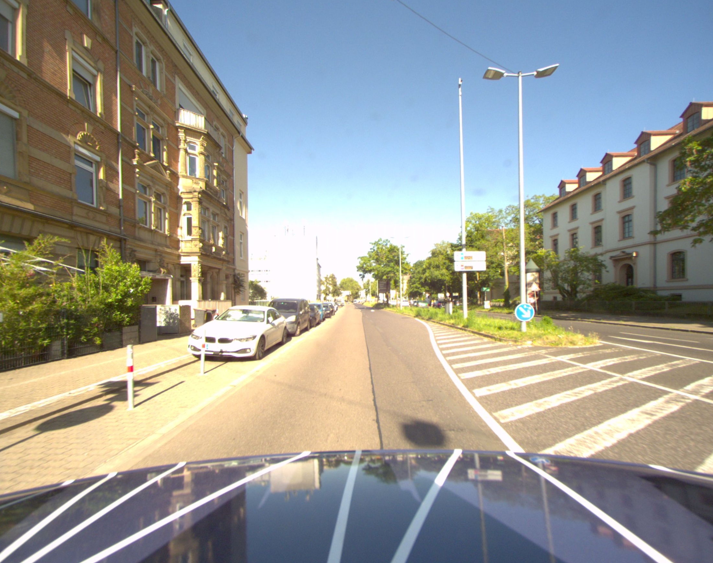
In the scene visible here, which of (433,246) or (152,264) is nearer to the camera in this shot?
(152,264)

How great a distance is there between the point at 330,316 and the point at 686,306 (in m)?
27.1

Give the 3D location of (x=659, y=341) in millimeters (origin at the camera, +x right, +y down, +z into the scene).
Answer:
(11528, 2292, 10930)

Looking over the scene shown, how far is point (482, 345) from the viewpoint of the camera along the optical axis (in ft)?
31.8

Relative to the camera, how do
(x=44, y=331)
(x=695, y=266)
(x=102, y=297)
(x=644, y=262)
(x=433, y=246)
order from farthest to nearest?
(x=433, y=246) > (x=644, y=262) > (x=695, y=266) > (x=102, y=297) > (x=44, y=331)

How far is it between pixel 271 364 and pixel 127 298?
5134 millimetres

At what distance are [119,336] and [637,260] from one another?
3742 cm

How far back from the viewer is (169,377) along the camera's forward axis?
6450 mm

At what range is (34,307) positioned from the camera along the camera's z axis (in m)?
6.82

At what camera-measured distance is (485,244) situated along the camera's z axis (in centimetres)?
3524

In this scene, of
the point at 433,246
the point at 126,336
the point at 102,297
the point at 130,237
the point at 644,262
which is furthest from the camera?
the point at 433,246

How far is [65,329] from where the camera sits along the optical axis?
294 inches

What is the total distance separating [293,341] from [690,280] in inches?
1206

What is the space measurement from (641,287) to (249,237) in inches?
1417

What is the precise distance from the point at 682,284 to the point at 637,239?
5.47 metres

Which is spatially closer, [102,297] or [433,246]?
[102,297]

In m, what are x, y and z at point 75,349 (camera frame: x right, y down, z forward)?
(-7.65, 1.87, 7.96)

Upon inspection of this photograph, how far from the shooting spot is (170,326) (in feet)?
39.6

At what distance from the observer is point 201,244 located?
17.9 metres

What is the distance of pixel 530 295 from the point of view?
2861 centimetres

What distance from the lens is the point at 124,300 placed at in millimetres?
9100

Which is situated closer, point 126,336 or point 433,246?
point 126,336

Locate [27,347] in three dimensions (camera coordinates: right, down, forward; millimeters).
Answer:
(-7372, 1512, 6557)
